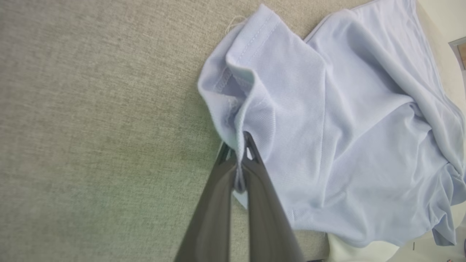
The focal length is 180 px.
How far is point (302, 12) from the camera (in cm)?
15.2
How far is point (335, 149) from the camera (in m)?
0.15
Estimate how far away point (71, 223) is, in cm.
8.8
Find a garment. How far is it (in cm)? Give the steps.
Pixel: (347, 113)
Opposite edges: (328, 16), (334, 234)
Span in the image = sqrt((334 - 328)^2 + (234 - 16)^2) = 218 px
Actual span: about 19.5 cm
Distance = focal length * actual span / span in the image = 180 * 19.5 / 218 = 16.1 cm
